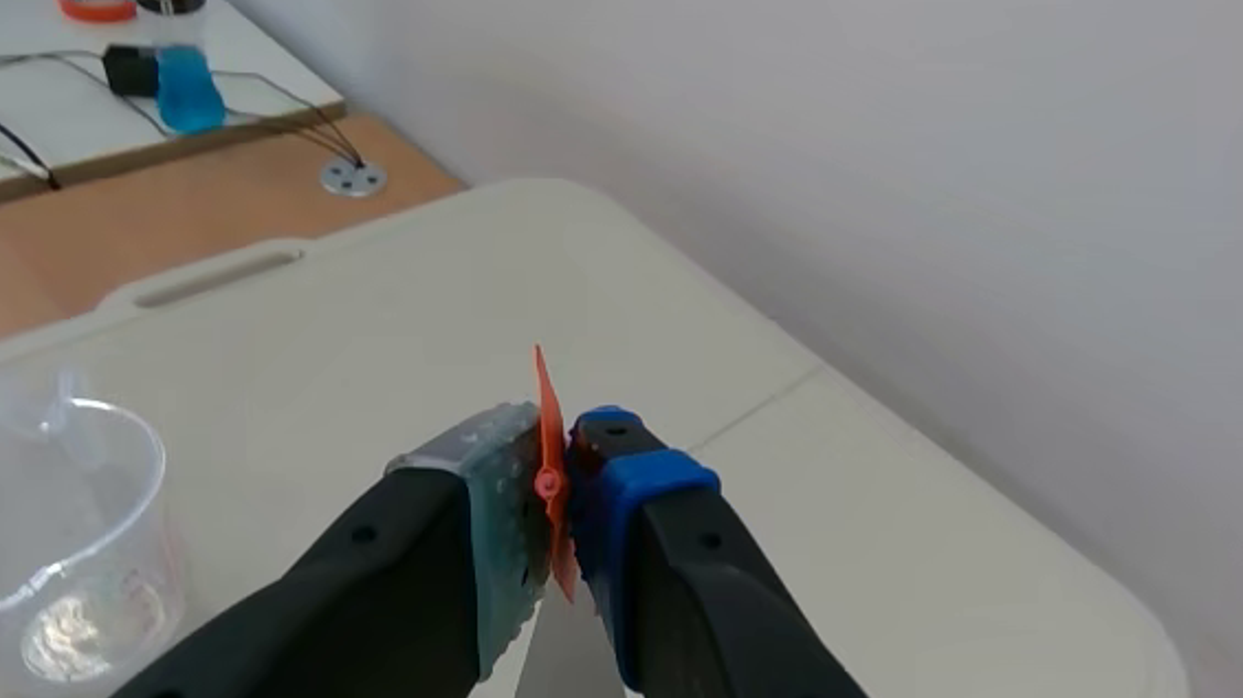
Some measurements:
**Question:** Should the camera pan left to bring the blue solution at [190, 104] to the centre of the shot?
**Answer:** Yes

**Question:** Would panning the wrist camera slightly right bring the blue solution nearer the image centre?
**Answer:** No

